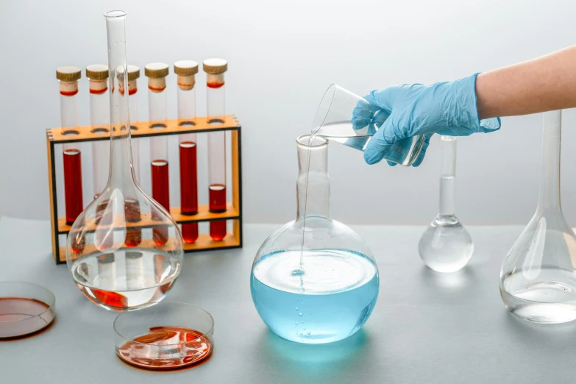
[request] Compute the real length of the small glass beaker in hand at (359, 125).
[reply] 0.102 meters.
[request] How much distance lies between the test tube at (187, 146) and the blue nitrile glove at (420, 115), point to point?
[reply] 0.265 meters.
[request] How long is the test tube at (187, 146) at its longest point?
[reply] 0.194 meters.
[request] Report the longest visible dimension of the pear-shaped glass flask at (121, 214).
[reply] 0.286 meters.
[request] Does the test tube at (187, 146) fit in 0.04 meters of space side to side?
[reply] Yes.
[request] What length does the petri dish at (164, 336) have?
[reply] 0.091 meters.
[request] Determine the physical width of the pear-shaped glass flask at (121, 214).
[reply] 0.089 meters.
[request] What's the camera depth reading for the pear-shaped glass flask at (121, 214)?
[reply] 1.135 meters.
